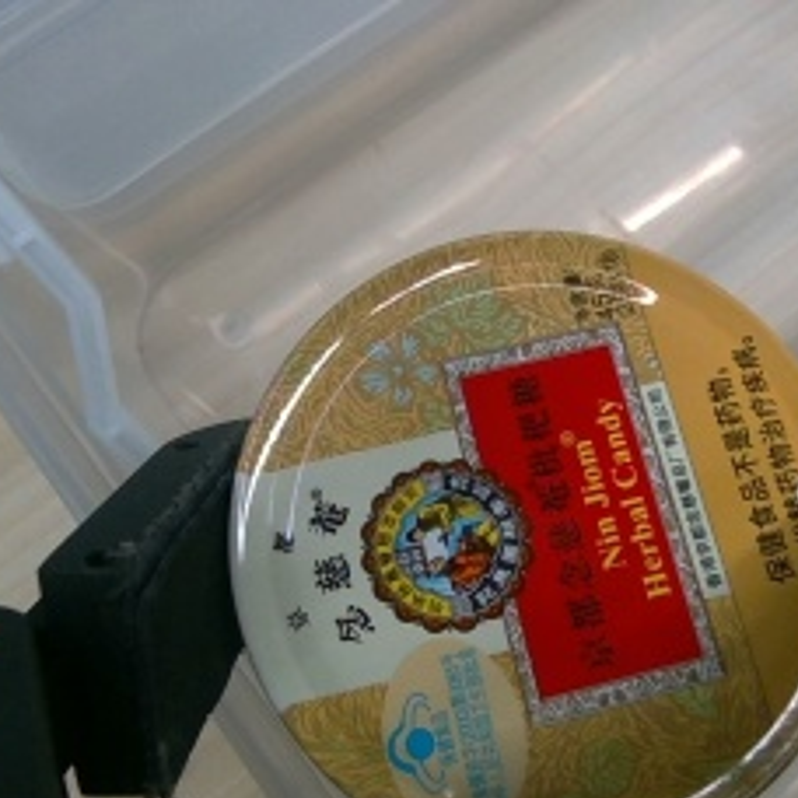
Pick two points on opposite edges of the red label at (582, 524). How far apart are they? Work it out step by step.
Real size ≈ 3.4 cm
Endpoints: (541, 361), (621, 676)
Apparent size = √((621 - 541)² + (676 - 361)²) = 325 px
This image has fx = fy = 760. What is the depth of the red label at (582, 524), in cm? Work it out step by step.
Depth = focal length · real size / apparent size = 760 · 3.4 / 325 = 8.0 cm
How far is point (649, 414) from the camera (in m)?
0.082
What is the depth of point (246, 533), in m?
0.080
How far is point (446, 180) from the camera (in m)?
0.235
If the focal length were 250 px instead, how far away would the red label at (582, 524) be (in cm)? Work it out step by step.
Depth = focal length · real size / apparent size = 250 · 3.4 / 325 = 2.6 cm
